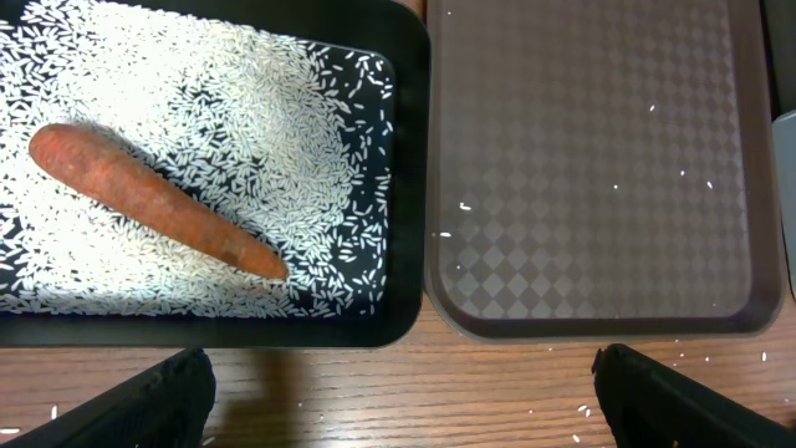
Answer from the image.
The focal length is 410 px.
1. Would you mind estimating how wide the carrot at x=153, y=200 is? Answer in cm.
The span of the carrot at x=153, y=200 from edge to edge is 2.3 cm.
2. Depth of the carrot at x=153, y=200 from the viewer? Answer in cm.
From where the picture was taken, the carrot at x=153, y=200 is about 19.1 cm away.
